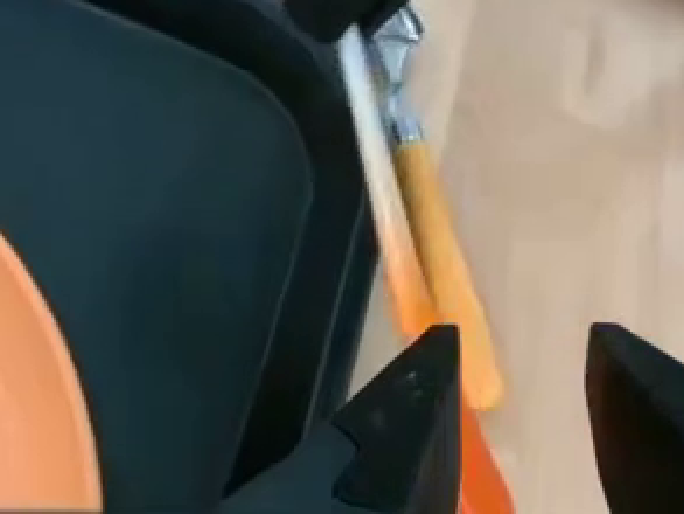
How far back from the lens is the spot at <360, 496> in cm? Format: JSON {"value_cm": 6.2}
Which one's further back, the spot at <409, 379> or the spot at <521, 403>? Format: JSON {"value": "spot at <521, 403>"}
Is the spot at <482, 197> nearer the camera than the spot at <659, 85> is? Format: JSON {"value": true}
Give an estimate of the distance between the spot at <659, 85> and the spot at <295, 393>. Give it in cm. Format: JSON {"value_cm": 23.9}
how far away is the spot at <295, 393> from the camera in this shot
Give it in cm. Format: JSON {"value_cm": 20.9}
